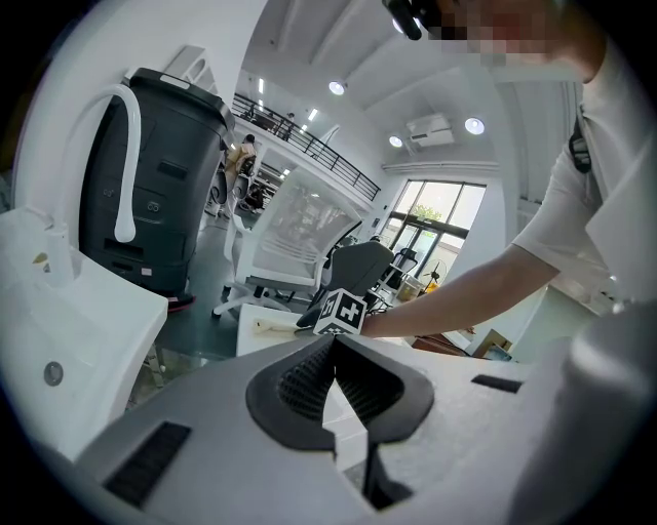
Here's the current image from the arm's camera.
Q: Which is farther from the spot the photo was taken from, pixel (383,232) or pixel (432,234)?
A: pixel (383,232)
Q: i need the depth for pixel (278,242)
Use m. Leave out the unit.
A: 0.69
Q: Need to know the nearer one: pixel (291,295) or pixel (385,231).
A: pixel (291,295)
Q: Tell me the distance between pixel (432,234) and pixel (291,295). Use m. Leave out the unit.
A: 4.97
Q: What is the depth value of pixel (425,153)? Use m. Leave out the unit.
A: 4.45
